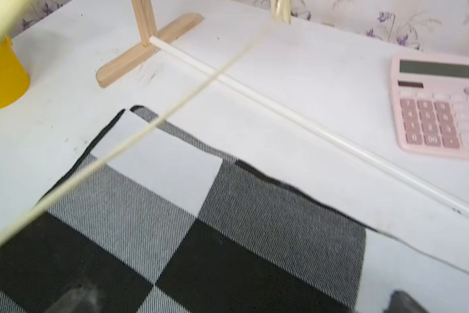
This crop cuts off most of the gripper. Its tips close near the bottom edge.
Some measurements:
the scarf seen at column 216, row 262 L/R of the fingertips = Left.
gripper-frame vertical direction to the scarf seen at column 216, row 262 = Down.
